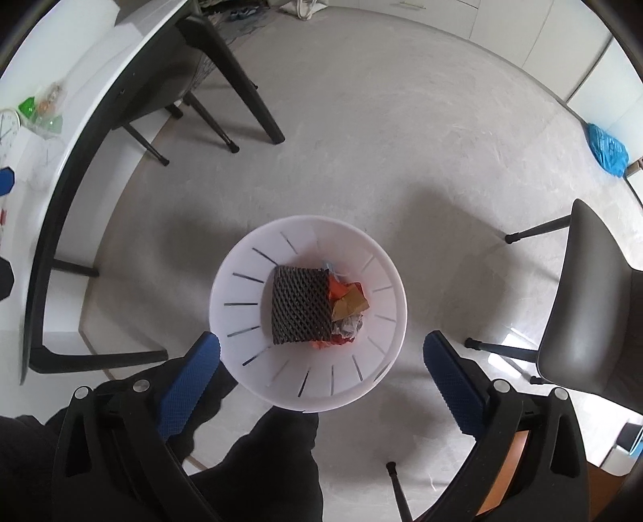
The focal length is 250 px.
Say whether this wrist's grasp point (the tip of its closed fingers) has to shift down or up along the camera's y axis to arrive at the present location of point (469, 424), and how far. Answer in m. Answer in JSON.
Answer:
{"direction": "down", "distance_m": 0.020}

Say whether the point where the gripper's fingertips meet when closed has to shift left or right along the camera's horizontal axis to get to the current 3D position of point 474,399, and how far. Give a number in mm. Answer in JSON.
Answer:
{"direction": "right", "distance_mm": 51}

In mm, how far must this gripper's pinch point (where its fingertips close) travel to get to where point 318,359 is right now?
332

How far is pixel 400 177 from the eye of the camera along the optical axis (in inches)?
32.72

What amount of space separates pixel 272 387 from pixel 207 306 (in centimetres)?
66.5

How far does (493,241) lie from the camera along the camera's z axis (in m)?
0.753

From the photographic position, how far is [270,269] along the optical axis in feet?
1.338

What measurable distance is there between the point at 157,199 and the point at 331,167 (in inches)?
33.17

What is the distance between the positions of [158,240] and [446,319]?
47.88 inches

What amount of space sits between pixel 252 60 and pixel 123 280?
4.673ft

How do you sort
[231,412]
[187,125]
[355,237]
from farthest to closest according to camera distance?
[187,125], [231,412], [355,237]

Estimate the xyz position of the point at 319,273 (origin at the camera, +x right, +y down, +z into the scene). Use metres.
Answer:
(-0.002, 0.013, 0.409)

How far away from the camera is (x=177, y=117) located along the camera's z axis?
106.0 cm

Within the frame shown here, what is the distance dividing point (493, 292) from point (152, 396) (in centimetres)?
95.2

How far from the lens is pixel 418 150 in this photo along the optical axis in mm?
836

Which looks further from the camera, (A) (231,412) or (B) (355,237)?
(A) (231,412)

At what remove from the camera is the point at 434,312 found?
754mm

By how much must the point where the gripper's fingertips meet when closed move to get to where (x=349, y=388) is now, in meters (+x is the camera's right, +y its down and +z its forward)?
(0.036, 0.125, 0.169)

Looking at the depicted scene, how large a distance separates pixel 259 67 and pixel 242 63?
0.159 meters

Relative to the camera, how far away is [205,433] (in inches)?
32.19

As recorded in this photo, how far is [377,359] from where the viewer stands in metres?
0.308

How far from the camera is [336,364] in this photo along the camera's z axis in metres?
0.396

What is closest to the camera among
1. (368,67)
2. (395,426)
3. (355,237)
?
(355,237)

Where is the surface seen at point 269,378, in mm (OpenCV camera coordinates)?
(-75, 164, 331)

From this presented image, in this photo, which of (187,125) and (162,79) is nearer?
(162,79)

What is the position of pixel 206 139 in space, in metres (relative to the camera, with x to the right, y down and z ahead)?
(-0.548, -0.602, 0.990)

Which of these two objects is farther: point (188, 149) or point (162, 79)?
point (188, 149)
